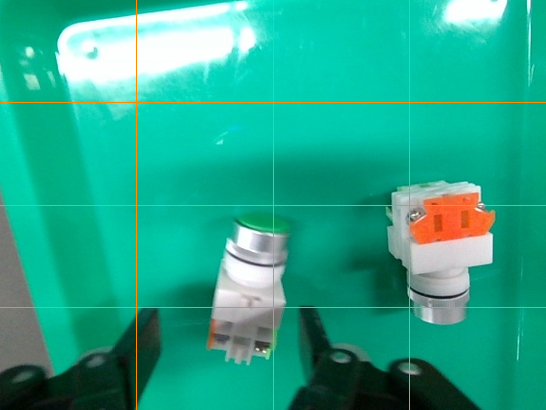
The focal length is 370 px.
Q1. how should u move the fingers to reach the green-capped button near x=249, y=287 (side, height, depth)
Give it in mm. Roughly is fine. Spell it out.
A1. nine millimetres right, twenty-five millimetres up, two millimetres back

